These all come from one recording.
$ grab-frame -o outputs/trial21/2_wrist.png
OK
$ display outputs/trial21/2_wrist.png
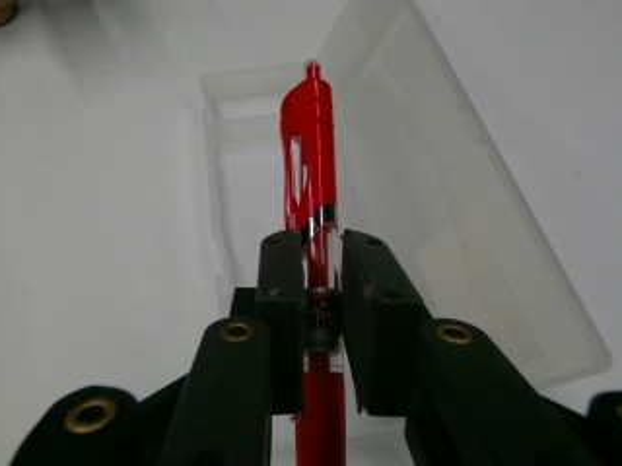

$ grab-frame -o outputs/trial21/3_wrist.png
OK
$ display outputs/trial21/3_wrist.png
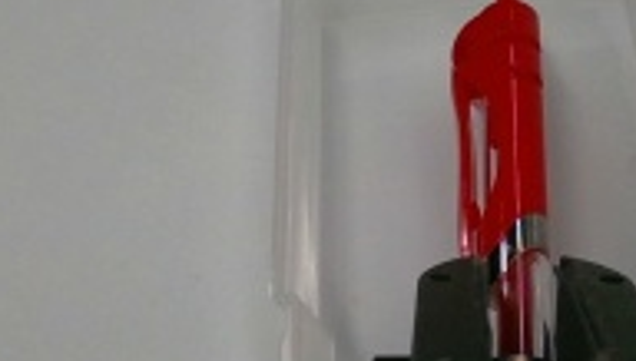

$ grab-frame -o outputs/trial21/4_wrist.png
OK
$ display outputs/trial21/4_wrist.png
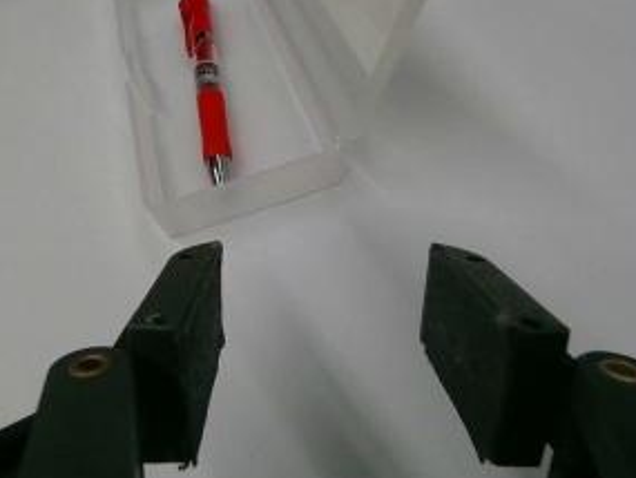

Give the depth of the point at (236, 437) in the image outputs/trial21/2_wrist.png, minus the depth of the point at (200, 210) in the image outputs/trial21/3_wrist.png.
-10.4 cm.
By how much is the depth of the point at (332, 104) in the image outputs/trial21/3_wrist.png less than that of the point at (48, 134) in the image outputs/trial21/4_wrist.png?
6.0 cm.
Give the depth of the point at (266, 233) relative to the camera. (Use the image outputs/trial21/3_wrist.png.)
14.3 cm.
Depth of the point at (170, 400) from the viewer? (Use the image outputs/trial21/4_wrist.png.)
7.1 cm.
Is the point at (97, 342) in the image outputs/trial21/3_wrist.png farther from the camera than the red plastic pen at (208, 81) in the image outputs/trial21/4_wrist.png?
No.
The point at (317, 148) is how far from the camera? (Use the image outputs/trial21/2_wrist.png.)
10.0 cm.
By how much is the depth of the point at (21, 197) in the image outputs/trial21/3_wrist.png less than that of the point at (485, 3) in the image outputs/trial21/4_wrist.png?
6.6 cm.
